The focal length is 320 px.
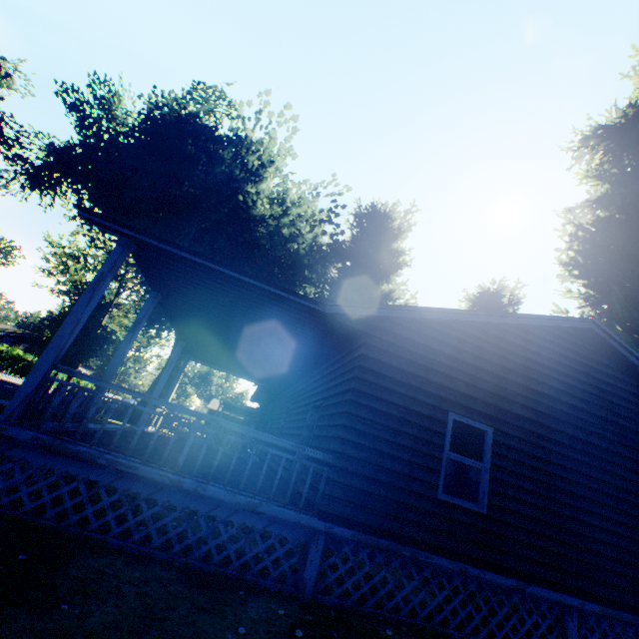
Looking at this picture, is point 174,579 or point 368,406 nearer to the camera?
point 174,579

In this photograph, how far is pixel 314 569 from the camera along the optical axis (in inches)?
197

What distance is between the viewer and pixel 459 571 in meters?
5.61

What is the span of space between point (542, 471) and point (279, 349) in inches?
273

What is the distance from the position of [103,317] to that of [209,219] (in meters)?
9.92

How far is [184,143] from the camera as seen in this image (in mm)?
21750

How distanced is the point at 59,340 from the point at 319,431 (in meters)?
5.11

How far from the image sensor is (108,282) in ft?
18.6

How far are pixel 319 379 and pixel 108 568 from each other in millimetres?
6120

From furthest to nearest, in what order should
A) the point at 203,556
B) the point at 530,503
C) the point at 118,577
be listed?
the point at 530,503
the point at 203,556
the point at 118,577

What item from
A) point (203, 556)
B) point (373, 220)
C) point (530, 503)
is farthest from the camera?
point (373, 220)

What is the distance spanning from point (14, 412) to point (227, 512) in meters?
3.46

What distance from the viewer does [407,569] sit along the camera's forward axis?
5.43 m

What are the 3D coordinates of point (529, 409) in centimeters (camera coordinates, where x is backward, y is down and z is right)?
(-698, 197, 459)

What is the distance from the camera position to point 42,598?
120 inches

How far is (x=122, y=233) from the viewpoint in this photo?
5457 mm

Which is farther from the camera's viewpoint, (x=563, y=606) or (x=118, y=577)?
(x=563, y=606)

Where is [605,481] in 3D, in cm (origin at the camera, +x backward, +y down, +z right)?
(-690, 350, 618)

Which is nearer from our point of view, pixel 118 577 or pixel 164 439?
pixel 118 577

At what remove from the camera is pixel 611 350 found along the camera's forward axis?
7.80m

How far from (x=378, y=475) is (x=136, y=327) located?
21.2 ft

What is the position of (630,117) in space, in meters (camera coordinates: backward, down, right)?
(-15.56, -9.85, 15.15)

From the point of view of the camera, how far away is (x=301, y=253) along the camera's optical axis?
2109 cm
